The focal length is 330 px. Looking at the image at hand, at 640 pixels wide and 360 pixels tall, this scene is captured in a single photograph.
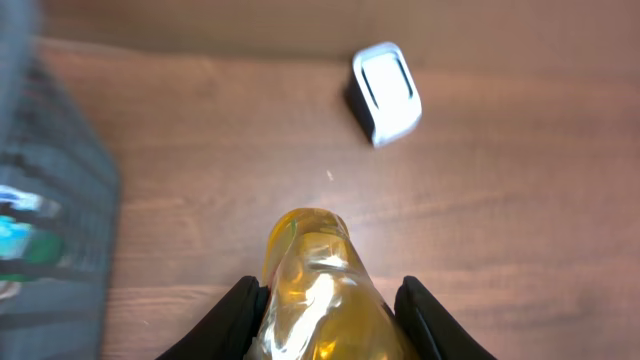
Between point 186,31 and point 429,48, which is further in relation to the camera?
point 429,48

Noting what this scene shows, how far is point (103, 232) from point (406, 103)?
17.59 inches

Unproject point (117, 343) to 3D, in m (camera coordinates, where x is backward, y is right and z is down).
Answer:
(-0.398, -0.252, 0.202)

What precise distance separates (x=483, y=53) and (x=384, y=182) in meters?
0.316

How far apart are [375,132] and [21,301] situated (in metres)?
0.437

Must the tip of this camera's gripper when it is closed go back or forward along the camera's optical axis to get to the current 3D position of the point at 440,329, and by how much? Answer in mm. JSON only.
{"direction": "back", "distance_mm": 32}

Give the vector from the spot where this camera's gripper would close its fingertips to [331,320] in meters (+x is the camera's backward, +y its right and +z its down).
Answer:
(0.005, 0.004, 0.005)

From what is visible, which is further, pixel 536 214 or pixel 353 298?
pixel 536 214

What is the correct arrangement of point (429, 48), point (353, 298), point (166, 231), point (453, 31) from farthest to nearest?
1. point (429, 48)
2. point (453, 31)
3. point (166, 231)
4. point (353, 298)

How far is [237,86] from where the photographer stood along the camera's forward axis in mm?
546

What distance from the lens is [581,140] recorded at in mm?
617

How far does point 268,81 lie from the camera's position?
21.96 inches

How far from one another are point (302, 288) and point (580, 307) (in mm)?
601

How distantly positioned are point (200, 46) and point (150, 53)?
0.271 ft

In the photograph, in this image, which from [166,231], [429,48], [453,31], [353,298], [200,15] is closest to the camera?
[353,298]

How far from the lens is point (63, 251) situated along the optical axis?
0.295 m

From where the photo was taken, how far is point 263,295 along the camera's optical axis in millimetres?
90

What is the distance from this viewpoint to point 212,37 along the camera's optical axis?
538mm

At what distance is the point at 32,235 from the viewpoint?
25.4 centimetres

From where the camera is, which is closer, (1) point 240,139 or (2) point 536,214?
(1) point 240,139

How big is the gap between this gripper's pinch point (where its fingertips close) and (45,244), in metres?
0.289

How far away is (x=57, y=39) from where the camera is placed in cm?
52.1

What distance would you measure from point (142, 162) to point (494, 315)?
1.871ft

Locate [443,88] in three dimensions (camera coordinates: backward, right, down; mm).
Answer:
(-609, 231, -173)

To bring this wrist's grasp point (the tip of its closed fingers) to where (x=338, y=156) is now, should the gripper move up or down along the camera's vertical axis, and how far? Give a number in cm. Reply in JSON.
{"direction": "up", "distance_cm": 7.3}

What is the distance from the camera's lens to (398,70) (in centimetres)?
50.4

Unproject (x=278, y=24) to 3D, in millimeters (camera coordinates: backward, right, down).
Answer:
(-516, -68, -249)
